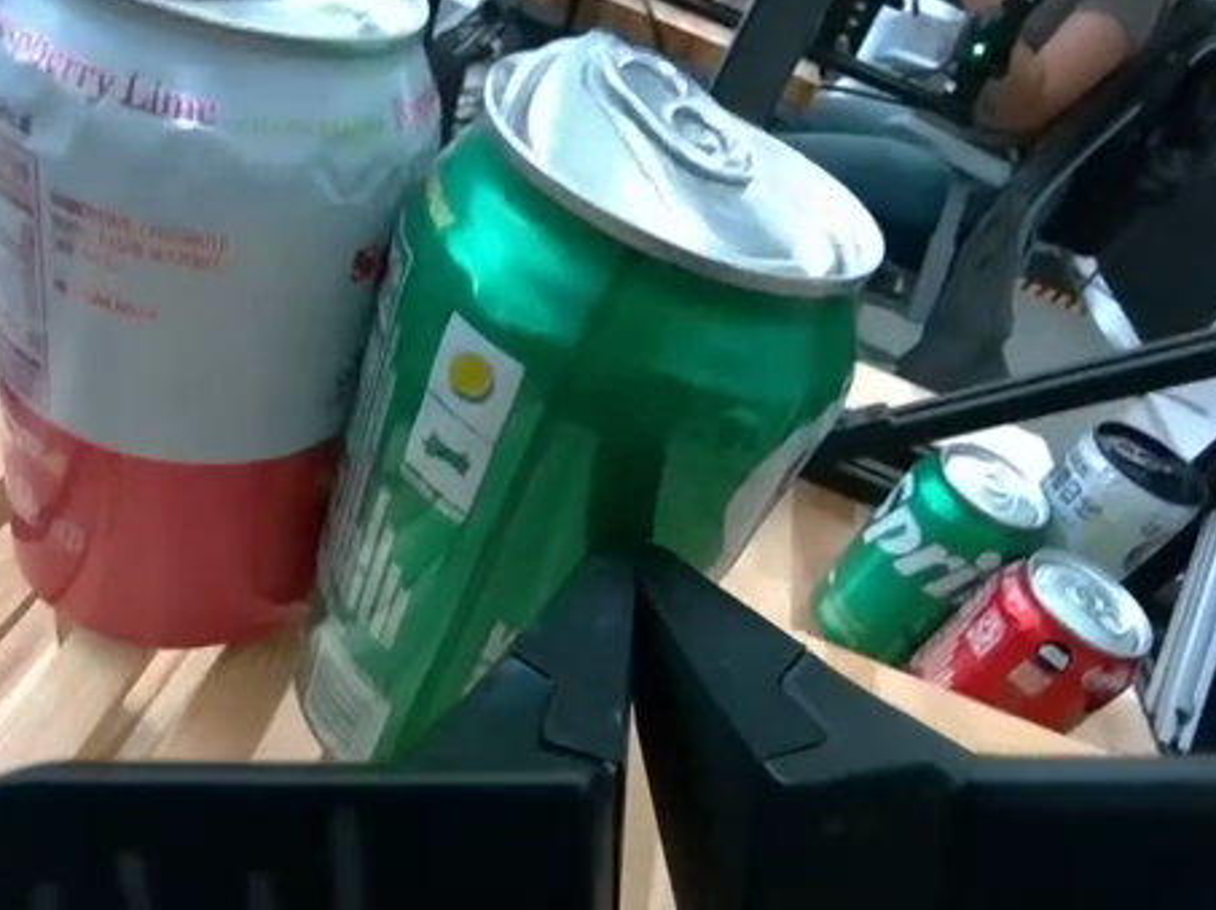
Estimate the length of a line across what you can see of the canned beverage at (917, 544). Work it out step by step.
Actual span ≈ 5.6 cm
Edges: (883, 504), (961, 596)
Apparent span = √((961 - 883)² + (596 - 504)²) = 121 px
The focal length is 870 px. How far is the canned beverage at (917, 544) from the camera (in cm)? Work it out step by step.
Depth = focal length · actual span / apparent span = 870 · 5.6 / 121 = 40.3 cm
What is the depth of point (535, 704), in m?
0.065
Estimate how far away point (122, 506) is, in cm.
13.9
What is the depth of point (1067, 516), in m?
0.414
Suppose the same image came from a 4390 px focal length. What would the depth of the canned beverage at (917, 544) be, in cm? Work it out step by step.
Depth = focal length · actual span / apparent span = 4390 · 5.6 / 121 = 203.2 cm
